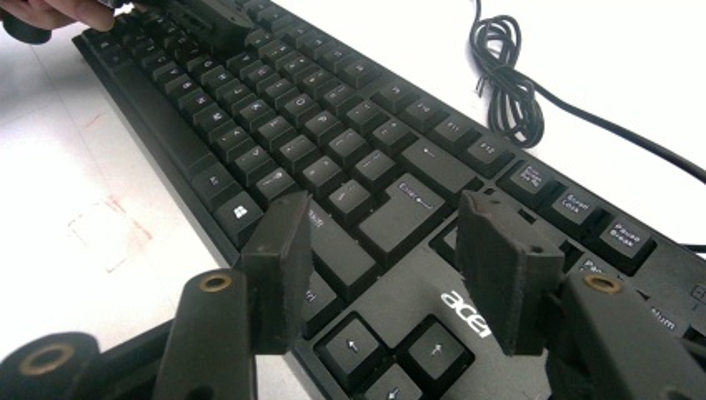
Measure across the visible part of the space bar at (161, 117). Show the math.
Real size ≈ 1.6 cm
Edge pixels: (150, 127), (173, 108)
Apparent size = √((173 − 150)² + (127 − 108)²) = 30 px
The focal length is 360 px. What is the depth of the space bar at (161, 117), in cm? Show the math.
Distance from the camera = focal length × real size ÷ apparent size = 360 × 1.6 ÷ 30 = 19.2 cm
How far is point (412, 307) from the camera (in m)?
0.12
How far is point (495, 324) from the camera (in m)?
0.08
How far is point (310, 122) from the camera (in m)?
0.18
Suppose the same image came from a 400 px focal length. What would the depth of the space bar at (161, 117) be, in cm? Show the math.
Distance from the camera = focal length × real size ÷ apparent size = 400 × 1.6 ÷ 30 = 21.3 cm
